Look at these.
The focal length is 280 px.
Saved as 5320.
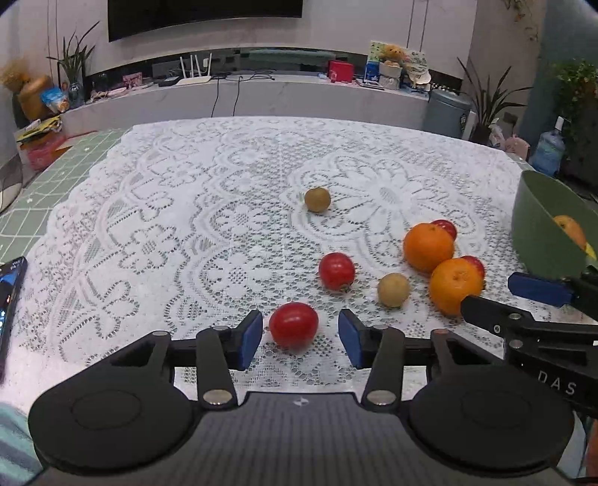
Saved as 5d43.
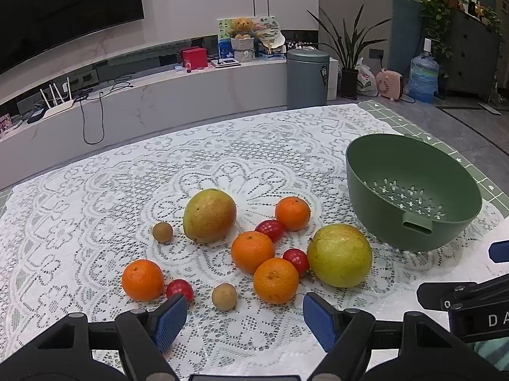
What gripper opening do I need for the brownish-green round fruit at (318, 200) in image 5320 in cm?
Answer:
2.8 centimeters
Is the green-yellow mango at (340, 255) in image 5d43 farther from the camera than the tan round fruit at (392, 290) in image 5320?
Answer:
yes
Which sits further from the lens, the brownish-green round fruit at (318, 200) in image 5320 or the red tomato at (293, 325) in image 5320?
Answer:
the brownish-green round fruit
